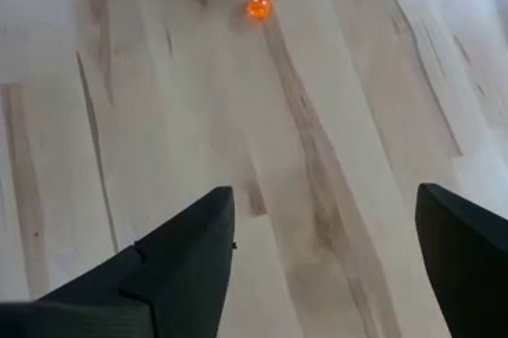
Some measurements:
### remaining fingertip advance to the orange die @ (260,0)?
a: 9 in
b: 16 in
a

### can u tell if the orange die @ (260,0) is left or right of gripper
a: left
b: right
a

